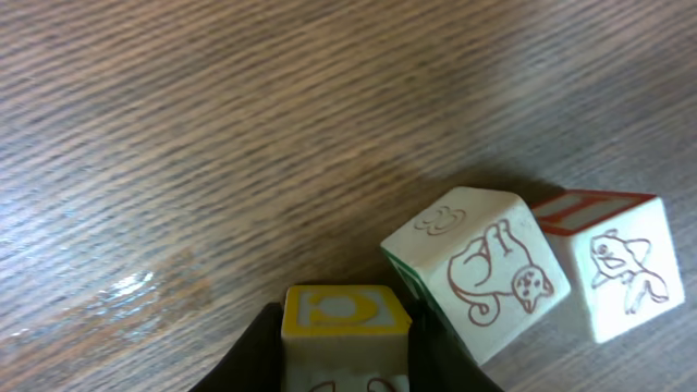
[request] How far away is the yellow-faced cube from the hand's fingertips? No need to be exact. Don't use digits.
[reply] two centimetres
